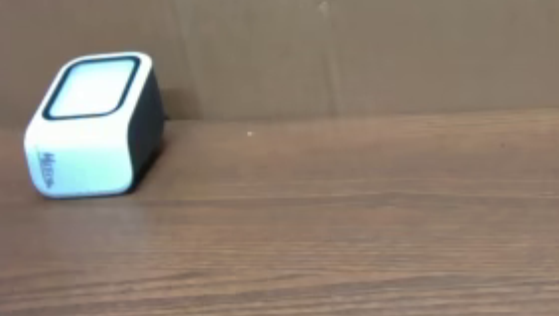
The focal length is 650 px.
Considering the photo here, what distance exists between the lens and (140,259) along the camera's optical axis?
19.17 inches

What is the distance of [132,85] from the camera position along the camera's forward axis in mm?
599

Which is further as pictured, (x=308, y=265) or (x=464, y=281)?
(x=308, y=265)

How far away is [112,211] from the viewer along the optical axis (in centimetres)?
55.9

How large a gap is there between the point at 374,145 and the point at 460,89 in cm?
10.6

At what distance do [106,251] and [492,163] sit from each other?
30.6cm

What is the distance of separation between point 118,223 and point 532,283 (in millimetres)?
322

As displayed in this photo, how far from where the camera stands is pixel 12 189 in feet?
2.082

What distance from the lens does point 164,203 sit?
0.557 meters

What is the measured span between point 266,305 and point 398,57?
30.2cm

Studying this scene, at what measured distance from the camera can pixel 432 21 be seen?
58.7 cm

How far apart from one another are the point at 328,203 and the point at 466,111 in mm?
197

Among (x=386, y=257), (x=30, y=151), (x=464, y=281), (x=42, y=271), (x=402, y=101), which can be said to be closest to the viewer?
(x=464, y=281)

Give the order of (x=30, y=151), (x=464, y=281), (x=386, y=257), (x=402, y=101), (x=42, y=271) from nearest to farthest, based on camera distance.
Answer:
(x=464, y=281) < (x=386, y=257) < (x=42, y=271) < (x=30, y=151) < (x=402, y=101)

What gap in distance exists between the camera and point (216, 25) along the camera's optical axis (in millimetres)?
658

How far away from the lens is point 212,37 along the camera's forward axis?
0.666 meters

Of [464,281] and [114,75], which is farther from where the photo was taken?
[114,75]

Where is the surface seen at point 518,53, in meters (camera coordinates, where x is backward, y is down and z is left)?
(-0.575, -0.098, -0.222)

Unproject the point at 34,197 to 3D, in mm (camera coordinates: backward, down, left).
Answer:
(-608, 33, 209)

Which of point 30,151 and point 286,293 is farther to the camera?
point 30,151

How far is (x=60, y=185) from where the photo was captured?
0.589 meters

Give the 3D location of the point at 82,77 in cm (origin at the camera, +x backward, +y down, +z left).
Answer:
(-62.1, -7.4, 17.4)

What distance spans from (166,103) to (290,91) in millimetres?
140
